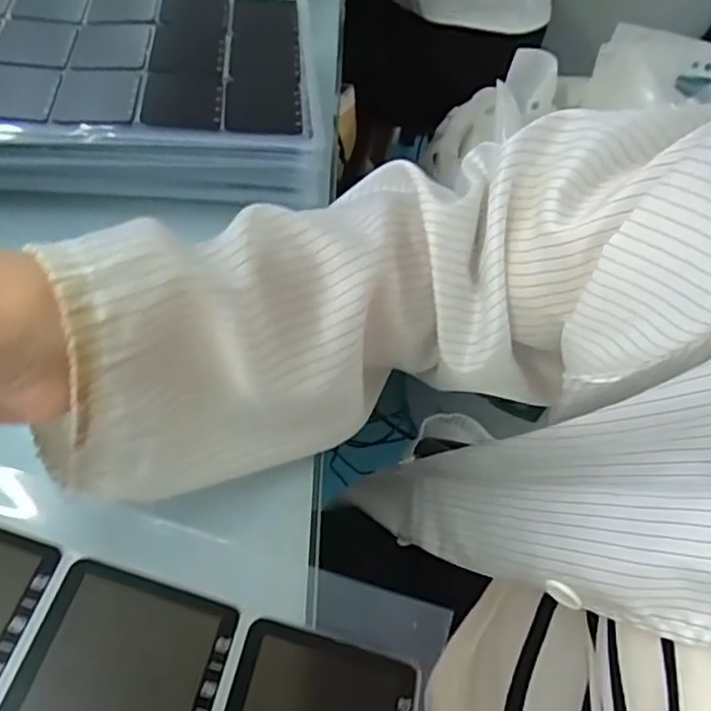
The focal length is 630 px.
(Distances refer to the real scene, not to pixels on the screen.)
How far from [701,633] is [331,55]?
1.627 ft

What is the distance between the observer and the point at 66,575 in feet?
0.549

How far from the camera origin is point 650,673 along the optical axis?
0.257m

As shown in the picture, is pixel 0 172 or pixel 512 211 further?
pixel 0 172

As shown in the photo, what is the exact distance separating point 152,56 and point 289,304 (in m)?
0.269

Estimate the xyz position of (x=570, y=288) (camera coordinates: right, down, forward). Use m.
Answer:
(0.093, -0.029, 0.282)

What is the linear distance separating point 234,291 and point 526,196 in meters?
0.160

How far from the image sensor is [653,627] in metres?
0.256

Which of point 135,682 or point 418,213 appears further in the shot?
point 418,213

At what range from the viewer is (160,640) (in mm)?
166

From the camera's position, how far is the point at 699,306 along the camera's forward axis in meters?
0.239

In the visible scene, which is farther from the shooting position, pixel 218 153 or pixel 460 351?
pixel 218 153

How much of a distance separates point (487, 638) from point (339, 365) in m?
0.196

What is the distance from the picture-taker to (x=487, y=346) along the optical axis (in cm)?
31.0

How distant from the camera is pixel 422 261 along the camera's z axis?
0.310 m

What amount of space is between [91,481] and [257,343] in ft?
0.270

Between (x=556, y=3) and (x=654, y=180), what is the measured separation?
2.956ft

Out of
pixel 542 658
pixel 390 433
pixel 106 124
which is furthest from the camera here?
pixel 390 433

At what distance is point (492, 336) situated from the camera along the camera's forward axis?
0.307m

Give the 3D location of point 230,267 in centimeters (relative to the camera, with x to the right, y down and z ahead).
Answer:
(-4.6, -3.2, 22.6)

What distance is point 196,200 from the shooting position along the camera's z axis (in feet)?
1.335

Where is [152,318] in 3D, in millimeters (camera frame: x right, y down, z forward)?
(-67, -12, 202)

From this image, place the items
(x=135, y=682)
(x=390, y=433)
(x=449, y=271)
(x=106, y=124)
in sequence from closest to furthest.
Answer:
1. (x=135, y=682)
2. (x=449, y=271)
3. (x=106, y=124)
4. (x=390, y=433)
